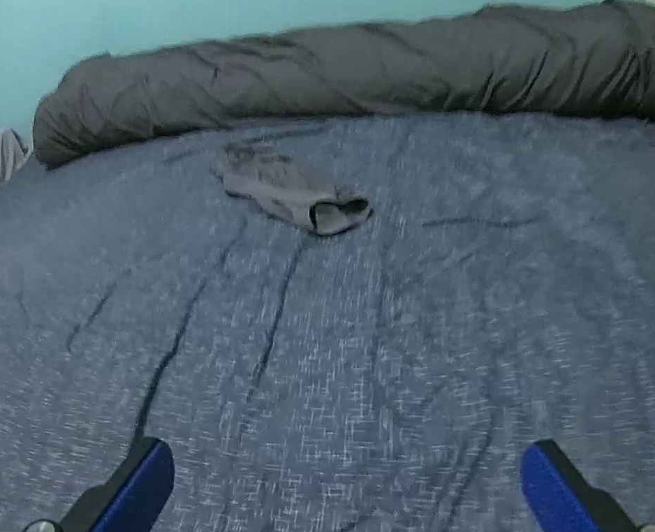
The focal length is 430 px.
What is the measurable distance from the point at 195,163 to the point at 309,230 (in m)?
0.38

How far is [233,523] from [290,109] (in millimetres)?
798

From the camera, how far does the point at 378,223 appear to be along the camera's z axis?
1.796 feet

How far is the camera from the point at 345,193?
1.954 ft

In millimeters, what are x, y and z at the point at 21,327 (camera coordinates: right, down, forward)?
(-433, 70, 484)

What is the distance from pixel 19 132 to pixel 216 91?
1040 millimetres

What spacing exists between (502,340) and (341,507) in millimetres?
212

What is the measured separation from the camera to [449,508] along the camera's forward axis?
0.26 meters

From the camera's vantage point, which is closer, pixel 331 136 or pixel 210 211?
pixel 210 211

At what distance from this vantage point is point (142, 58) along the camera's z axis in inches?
38.68

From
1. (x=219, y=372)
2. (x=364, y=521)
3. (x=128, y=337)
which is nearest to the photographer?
(x=364, y=521)

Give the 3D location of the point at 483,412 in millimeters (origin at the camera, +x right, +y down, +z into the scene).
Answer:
(127, 117, 314)

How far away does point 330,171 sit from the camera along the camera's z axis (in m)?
0.69

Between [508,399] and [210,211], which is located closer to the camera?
[508,399]

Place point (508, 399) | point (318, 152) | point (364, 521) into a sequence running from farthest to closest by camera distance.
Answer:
point (318, 152) > point (508, 399) > point (364, 521)

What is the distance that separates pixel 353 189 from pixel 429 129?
26.4 cm

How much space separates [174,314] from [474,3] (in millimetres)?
1027

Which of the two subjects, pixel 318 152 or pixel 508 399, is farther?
pixel 318 152

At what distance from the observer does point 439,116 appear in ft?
2.67

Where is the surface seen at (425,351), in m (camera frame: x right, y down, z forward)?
(0.089, 0.077, 0.374)

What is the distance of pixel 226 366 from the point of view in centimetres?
39.0

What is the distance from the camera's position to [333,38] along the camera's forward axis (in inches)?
35.26

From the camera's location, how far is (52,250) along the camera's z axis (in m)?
0.64
